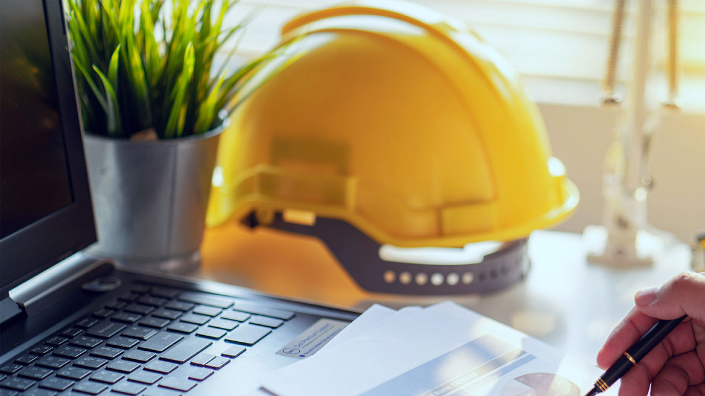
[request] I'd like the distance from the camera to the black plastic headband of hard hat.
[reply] Approximately 30.1in
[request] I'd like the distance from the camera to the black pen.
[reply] Approximately 24.1in
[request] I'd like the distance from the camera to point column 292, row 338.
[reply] Approximately 25.6in
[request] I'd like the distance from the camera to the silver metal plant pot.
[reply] Approximately 29.6in
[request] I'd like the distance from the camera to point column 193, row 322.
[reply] Approximately 26.1in
